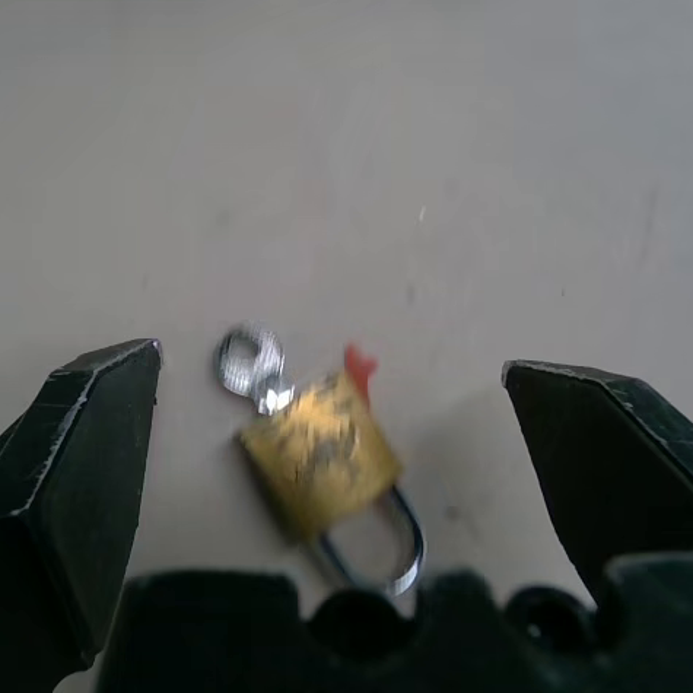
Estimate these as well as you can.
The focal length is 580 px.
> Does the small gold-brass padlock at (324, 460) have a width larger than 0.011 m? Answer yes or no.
Yes.
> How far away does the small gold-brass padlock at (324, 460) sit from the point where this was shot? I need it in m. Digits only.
0.100
